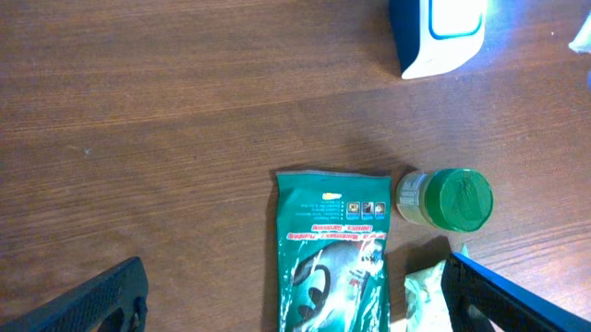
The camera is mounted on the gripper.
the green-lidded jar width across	0.060 m
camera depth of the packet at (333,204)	0.340 m
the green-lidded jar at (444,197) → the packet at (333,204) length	0.114 m
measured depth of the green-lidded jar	0.300 m
